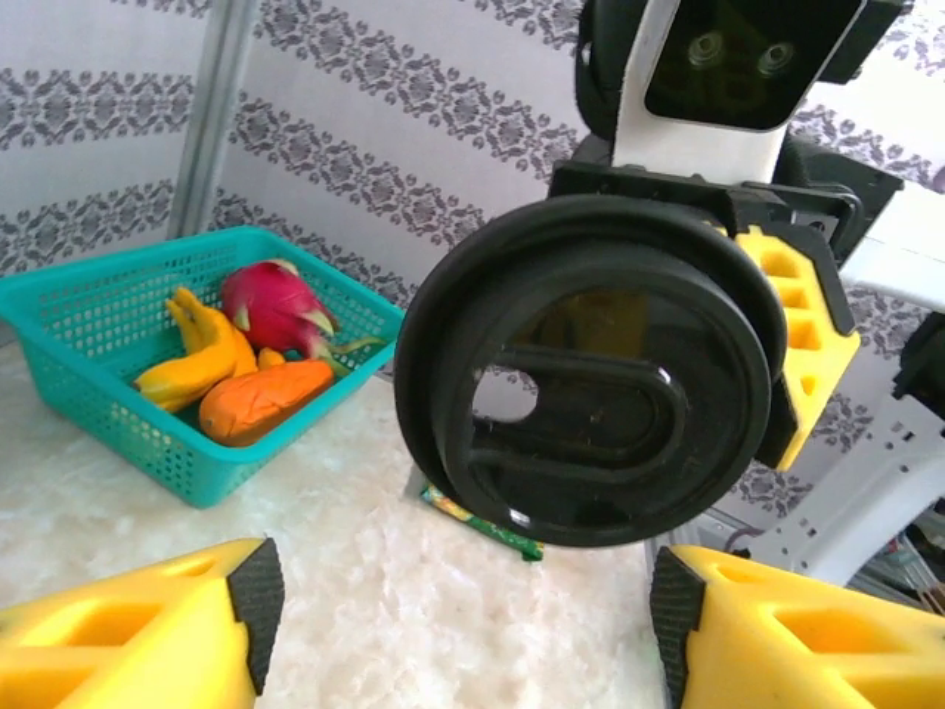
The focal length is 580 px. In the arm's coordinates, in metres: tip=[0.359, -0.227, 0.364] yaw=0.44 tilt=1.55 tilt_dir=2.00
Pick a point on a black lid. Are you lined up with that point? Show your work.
Black lid: at (591, 371)
Going straight down, the gripper lands: below the picture
Gap right in the picture ~ 0.017 m
Gap up in the picture ~ 0.039 m
Picture right, in the arm's axes = (cos(yaw), sin(yaw)) = (cos(0.44), sin(0.44)) = (0.905, 0.426)
Picture up, in the arm's axes = (-sin(yaw), cos(yaw)) = (-0.426, 0.905)
Move = gap right * picture right + gap up * picture up = 0.017 * (0.905, 0.426) + 0.039 * (-0.426, 0.905) = (-0.001, 0.043) m
Target = tip + move = (0.359, -0.227) + (-0.001, 0.043) = (0.358, -0.184) m
Distance to move = sqrt((-0.001)**2 + 0.043**2) = 0.043 m
Lined up (within 0.02 m)? 0.043 >= 0.02, so no
